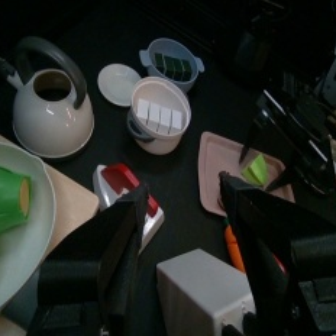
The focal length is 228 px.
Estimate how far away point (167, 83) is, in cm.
43.6
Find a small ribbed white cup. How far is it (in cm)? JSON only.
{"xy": [158, 112], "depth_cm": 41.6}
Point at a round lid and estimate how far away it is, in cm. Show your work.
Position in the image: (119, 83)
Edges: (110, 100), (124, 64)
Span in the image = sqrt((124 - 110)^2 + (100 - 64)^2) = 39 px
Physical span ≈ 7.9 cm
Distance = focal length * physical span / span in the image = 228 * 7.9 / 39 = 46.2 cm
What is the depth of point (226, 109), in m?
0.544
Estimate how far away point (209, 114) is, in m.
0.514
